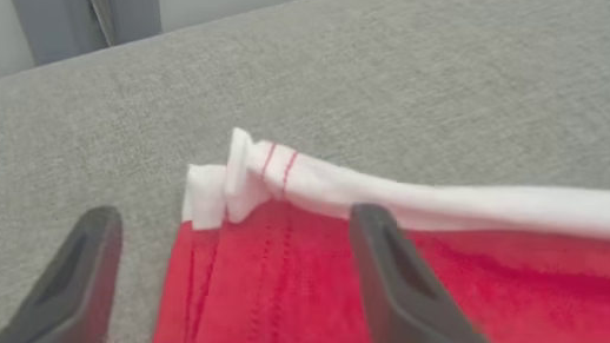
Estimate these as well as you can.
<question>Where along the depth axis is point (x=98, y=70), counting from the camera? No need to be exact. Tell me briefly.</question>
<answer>Point (x=98, y=70) sits about 0.21 metres away.</answer>
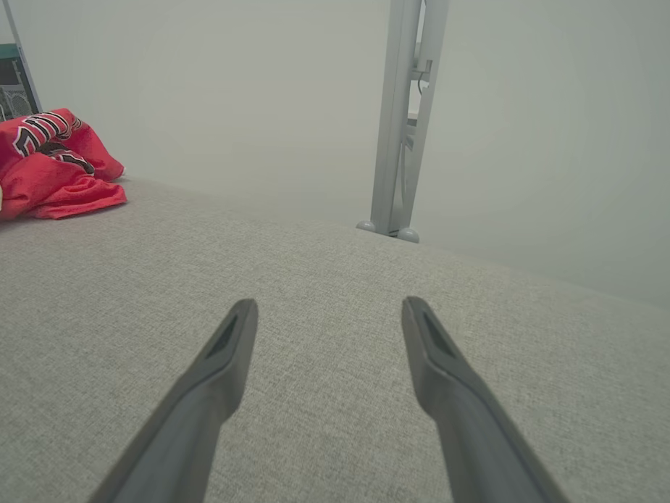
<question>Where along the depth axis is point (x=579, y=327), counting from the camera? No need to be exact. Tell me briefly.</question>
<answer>Point (x=579, y=327) sits about 0.23 metres away.</answer>
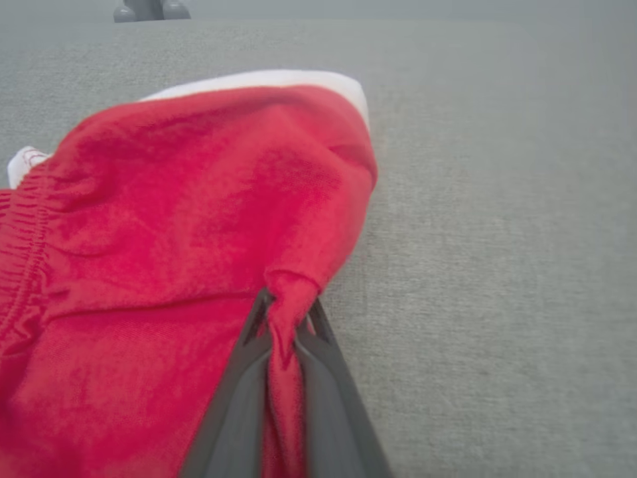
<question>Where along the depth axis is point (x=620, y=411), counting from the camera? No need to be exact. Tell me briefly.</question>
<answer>Point (x=620, y=411) sits about 0.12 metres away.</answer>
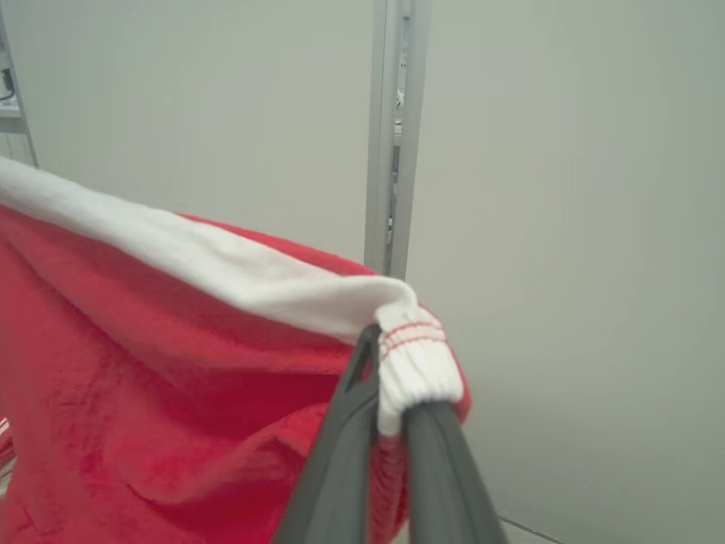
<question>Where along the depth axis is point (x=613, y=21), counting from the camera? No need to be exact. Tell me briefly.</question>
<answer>Point (x=613, y=21) sits about 0.32 metres away.</answer>
